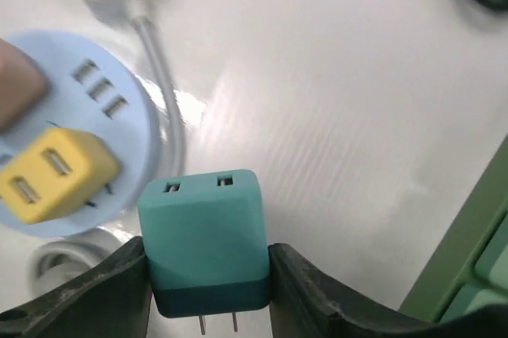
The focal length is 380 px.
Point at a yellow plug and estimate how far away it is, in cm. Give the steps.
Position in the image: (66, 165)
Edges: (13, 212), (98, 138)
Apparent size = √((98 − 13)² + (212 − 138)²) = 113 px
Real size ≈ 5.0 cm
Depth = focal length × real size / apparent size = 380 × 5.0 / 113 = 16.8 cm
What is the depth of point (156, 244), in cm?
12.0
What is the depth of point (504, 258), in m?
0.181
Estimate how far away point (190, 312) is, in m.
0.128
